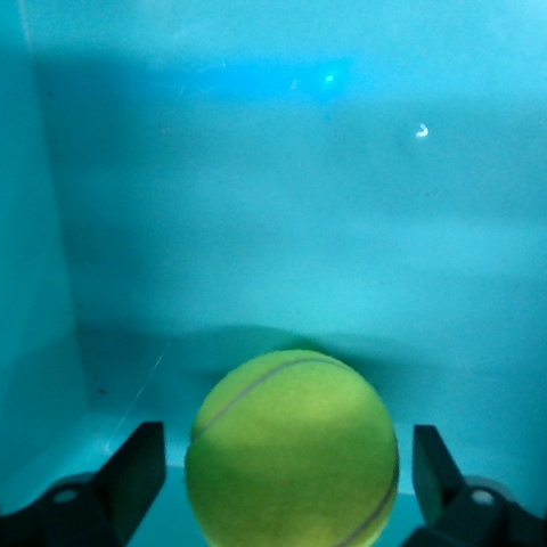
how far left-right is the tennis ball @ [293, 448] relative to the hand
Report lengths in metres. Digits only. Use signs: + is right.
+0.002
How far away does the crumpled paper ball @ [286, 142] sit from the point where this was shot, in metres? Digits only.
crumpled paper ball not visible
